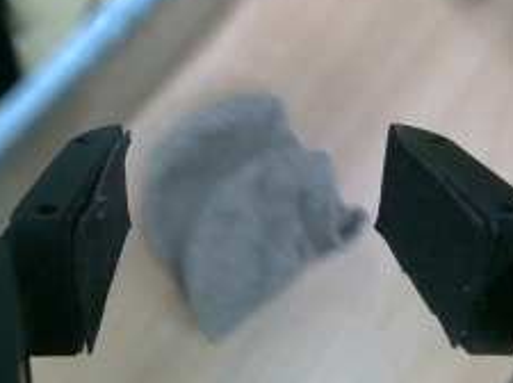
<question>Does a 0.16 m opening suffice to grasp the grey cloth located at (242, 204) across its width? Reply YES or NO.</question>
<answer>YES</answer>
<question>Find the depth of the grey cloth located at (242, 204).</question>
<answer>Close to 19.2 cm.</answer>
